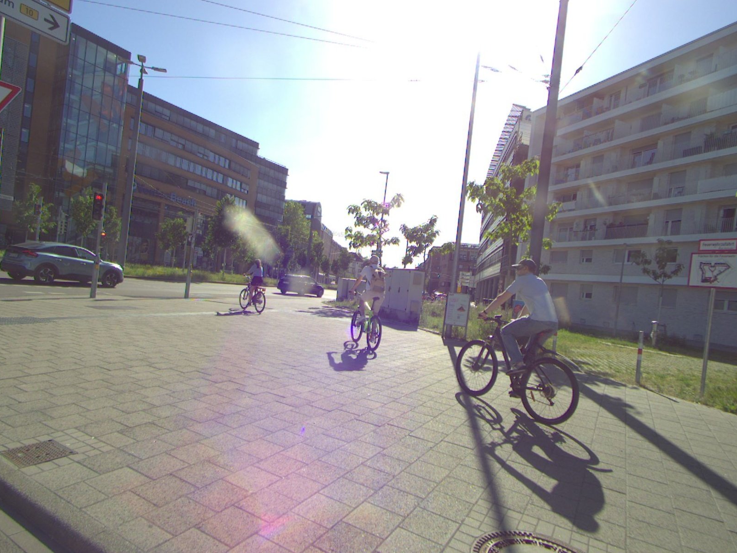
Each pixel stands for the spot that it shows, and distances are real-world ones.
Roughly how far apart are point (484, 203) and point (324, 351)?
947cm

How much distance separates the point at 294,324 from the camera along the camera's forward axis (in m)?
12.3

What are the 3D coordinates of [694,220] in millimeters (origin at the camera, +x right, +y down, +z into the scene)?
(23222, -3783, 33345)

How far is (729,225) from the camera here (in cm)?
3074

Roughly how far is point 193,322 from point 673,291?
36.4m

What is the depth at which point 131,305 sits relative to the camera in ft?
42.9

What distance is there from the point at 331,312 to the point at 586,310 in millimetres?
31760

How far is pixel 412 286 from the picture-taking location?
54.3ft

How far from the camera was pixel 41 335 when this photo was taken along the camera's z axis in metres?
7.12

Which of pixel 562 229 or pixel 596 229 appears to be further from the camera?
pixel 562 229

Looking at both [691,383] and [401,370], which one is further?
[691,383]

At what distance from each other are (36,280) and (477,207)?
15.6m

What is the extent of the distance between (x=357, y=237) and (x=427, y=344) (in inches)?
552

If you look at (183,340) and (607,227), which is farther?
(607,227)

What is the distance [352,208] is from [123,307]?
542 inches

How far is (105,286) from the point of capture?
18380 millimetres

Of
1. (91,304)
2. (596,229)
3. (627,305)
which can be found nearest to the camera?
(91,304)

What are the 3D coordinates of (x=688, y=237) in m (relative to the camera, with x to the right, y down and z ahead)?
(22.63, -2.66, 33.08)

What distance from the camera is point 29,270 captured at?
51.0 ft

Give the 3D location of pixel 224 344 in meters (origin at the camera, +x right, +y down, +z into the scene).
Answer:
(-2.52, 1.15, 7.86)

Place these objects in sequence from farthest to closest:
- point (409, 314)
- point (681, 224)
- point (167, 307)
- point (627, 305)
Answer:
point (627, 305)
point (681, 224)
point (409, 314)
point (167, 307)

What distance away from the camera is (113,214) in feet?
187

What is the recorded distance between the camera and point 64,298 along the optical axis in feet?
43.6
